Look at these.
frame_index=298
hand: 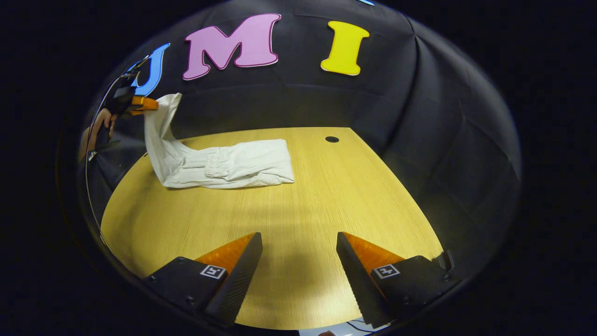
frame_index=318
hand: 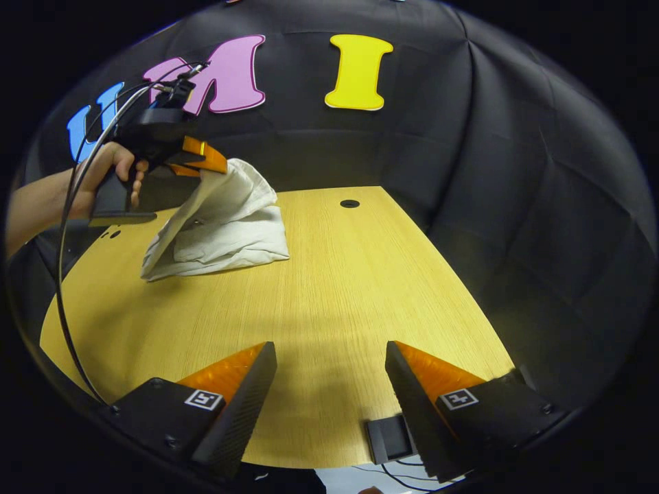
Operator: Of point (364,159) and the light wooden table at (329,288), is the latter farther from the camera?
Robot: No
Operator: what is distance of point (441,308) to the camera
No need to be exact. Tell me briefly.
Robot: 28 cm, roughly.
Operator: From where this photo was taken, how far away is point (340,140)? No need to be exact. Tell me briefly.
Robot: 57 cm from the camera.
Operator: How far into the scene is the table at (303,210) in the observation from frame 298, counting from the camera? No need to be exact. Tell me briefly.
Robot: Somewhere near 29 cm.
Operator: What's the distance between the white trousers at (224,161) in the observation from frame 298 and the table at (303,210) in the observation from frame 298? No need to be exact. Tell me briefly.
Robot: Close to 27 cm.
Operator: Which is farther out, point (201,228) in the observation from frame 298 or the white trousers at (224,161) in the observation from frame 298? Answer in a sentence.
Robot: My answer is the white trousers at (224,161) in the observation from frame 298.
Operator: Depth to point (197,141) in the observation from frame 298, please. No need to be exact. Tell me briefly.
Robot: Somewhere near 57 cm.
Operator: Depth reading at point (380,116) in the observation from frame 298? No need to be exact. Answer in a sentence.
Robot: I'd estimate 59 cm.
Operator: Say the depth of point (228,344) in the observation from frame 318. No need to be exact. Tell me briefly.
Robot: Close to 24 cm.
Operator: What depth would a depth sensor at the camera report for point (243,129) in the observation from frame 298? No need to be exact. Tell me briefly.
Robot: Depth: 62 cm.
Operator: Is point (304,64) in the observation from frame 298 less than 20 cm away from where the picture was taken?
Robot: No
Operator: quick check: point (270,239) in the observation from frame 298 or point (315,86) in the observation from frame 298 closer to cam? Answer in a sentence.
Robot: Point (270,239) in the observation from frame 298 is closer.
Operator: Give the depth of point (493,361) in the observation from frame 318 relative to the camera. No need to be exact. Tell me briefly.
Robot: About 19 cm from the camera.
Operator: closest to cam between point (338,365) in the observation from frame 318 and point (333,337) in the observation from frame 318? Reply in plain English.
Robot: Point (338,365) in the observation from frame 318, by the look of it.
